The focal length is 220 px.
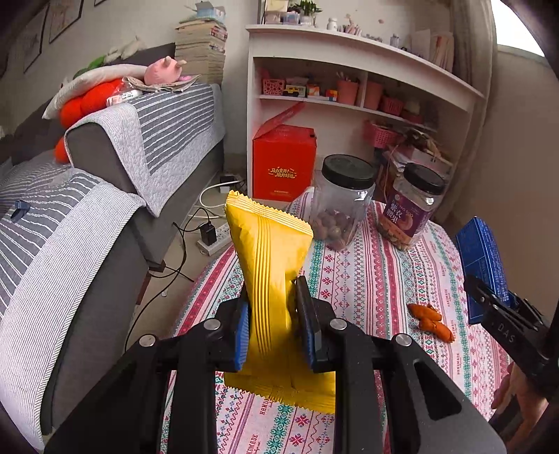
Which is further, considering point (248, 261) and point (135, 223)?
point (135, 223)

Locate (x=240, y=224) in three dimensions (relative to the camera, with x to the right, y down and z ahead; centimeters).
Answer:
(-1.8, -0.3, 11.2)

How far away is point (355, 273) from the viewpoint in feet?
1.192

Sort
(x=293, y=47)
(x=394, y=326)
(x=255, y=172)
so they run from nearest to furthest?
1. (x=394, y=326)
2. (x=293, y=47)
3. (x=255, y=172)

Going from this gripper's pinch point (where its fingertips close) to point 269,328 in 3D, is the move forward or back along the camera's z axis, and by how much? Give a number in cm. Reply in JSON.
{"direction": "back", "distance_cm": 3.7}

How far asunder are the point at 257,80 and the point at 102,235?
79.2cm

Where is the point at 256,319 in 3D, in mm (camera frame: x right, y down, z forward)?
(-9, 41, 95)

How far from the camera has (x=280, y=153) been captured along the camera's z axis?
0.841 m

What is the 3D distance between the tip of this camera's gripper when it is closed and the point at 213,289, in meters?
0.226

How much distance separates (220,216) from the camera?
0.884 m

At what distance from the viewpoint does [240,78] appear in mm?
894

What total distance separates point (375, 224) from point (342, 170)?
0.673ft

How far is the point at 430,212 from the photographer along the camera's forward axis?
340mm

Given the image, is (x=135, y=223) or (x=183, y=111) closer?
(x=135, y=223)

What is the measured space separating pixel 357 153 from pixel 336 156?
94.4 cm

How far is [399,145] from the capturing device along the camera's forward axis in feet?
2.766

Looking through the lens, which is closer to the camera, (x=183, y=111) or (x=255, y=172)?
(x=183, y=111)

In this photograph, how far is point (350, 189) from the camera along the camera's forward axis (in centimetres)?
31.9

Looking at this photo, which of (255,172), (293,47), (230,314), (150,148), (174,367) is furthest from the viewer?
(255,172)

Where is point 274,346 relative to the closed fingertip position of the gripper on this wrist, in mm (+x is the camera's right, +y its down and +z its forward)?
(0, 20, -40)

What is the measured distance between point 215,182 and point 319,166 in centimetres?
63.0

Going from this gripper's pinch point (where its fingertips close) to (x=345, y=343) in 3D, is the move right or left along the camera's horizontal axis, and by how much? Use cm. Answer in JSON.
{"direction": "right", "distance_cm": 2.5}

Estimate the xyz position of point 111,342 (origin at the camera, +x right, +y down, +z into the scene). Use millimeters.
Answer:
(-407, 278, 365)

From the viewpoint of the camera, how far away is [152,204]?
524mm

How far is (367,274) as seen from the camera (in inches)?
14.18

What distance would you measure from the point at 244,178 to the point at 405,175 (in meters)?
0.841

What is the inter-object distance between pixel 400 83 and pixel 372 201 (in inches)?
33.91
